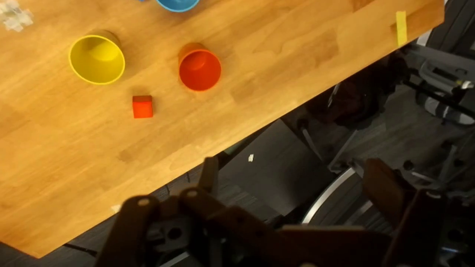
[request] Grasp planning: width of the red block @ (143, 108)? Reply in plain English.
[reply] The span of the red block @ (143, 108) from edge to edge is 4cm.
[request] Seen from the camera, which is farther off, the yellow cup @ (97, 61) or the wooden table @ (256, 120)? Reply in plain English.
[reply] Checking the yellow cup @ (97, 61) against the wooden table @ (256, 120), the farther from the camera turns out to be the wooden table.
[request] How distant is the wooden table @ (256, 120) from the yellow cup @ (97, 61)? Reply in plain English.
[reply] In the real scene, the yellow cup @ (97, 61) and the wooden table @ (256, 120) are separated by 36cm, point to point.
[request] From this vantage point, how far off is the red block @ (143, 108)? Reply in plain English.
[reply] The camera sees the red block @ (143, 108) at a depth of 54cm.
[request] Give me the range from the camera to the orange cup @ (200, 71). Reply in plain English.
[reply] The camera sees the orange cup @ (200, 71) at a depth of 55cm.
